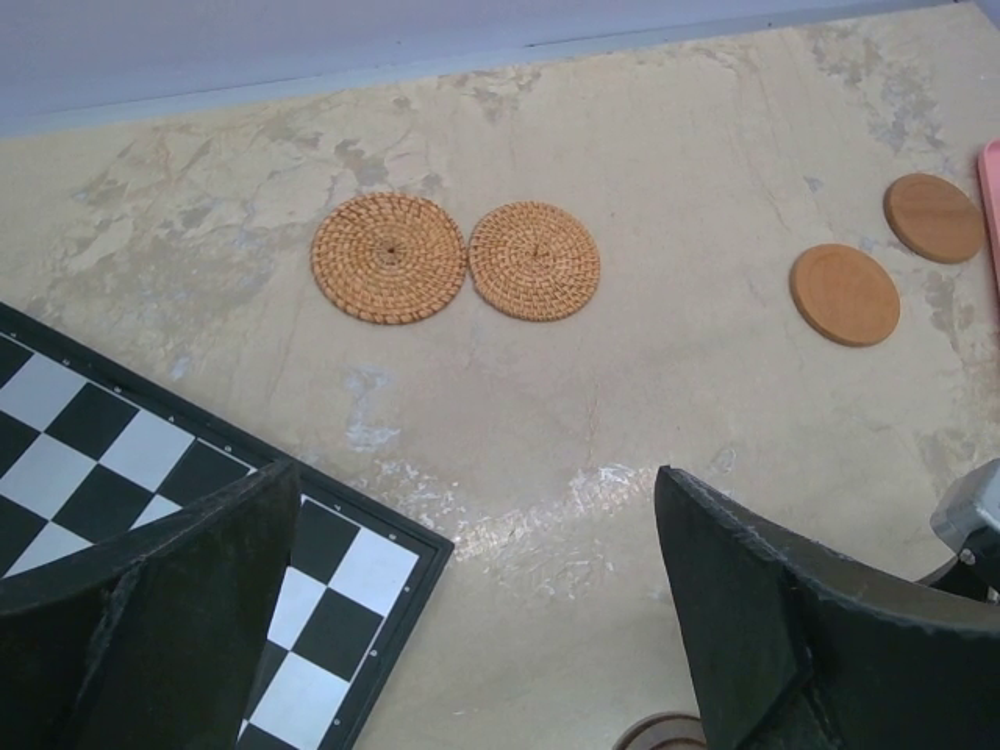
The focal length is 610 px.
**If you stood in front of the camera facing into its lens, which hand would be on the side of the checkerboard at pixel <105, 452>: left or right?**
Right

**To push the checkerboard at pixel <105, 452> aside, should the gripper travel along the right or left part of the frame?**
Left

